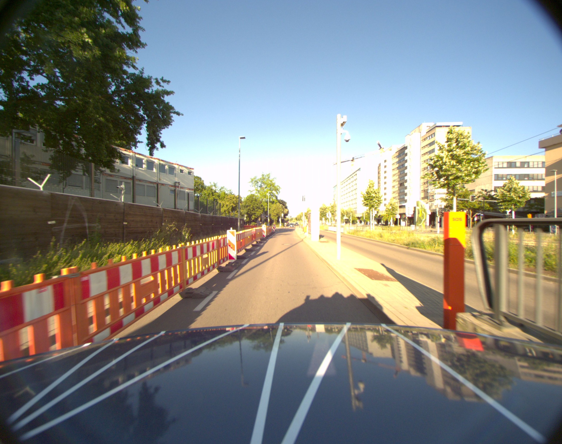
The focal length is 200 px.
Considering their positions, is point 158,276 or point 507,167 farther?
point 507,167

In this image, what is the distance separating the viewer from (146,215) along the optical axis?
9129 millimetres

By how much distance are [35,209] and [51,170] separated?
13.1 metres

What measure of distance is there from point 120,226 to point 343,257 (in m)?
9.00

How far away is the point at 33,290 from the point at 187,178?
78.6 feet

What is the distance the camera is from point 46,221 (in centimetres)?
534

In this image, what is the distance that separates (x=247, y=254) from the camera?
33.5 feet

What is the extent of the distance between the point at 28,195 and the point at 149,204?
1869 cm

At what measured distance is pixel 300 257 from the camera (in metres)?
9.06

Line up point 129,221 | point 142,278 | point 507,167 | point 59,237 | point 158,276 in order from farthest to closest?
point 507,167, point 129,221, point 59,237, point 158,276, point 142,278

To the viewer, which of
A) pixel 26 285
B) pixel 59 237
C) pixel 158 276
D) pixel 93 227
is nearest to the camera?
pixel 158 276

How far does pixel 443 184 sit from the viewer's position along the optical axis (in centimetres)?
992

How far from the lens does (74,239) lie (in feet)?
19.9

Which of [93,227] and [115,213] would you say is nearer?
[93,227]

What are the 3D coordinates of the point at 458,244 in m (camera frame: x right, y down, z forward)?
(2.27, 0.28, 2.51)

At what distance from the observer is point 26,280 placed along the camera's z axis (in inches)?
162

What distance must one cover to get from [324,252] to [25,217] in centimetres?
980

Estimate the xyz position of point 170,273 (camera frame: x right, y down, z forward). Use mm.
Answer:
(-2132, 998, 3800)

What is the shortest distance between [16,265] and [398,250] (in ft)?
45.7

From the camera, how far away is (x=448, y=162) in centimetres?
959

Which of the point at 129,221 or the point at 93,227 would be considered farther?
the point at 129,221

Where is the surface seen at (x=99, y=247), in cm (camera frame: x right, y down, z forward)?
(-621, 86, 679)

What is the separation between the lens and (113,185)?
1896 centimetres
